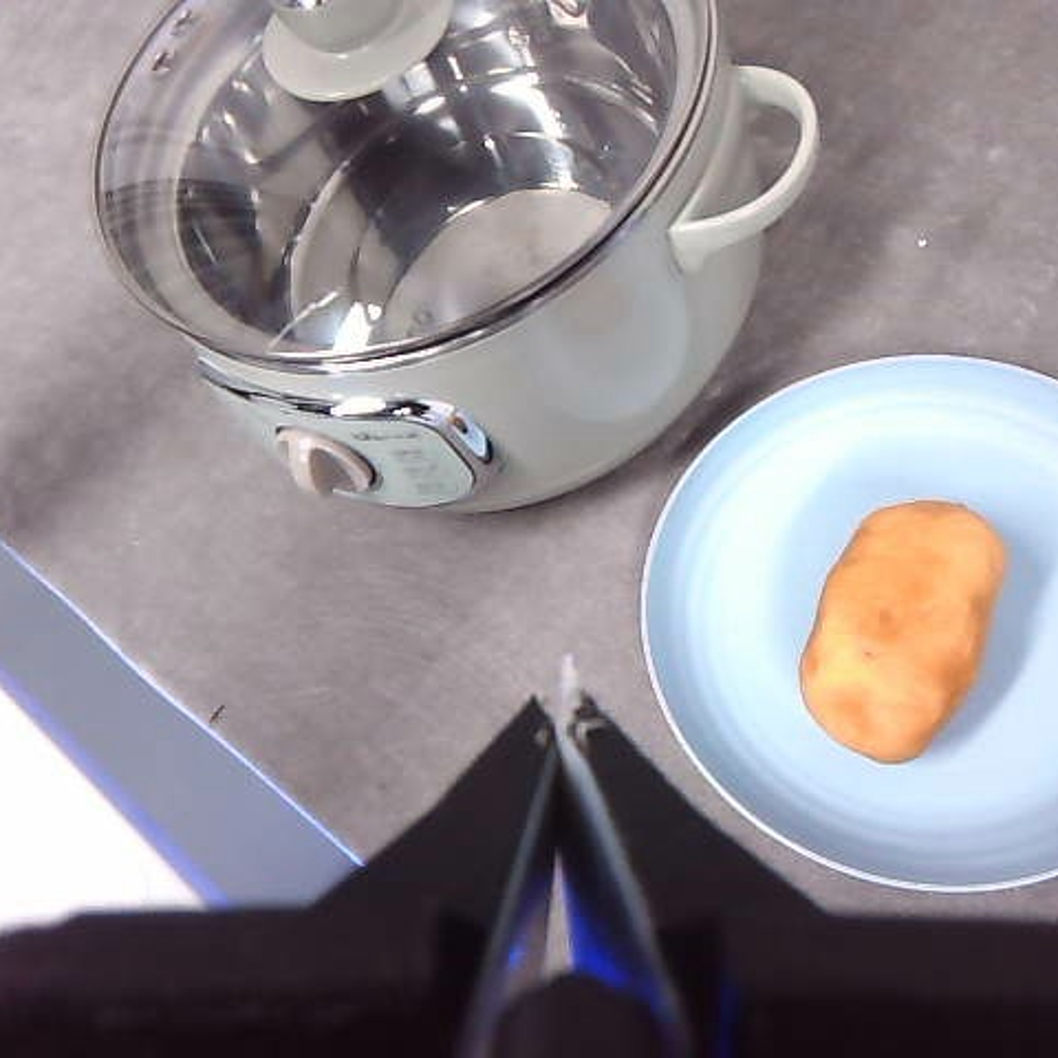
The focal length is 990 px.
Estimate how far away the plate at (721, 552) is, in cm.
36.6
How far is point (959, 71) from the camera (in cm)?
47.0
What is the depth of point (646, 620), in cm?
38.3
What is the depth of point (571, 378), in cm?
35.2
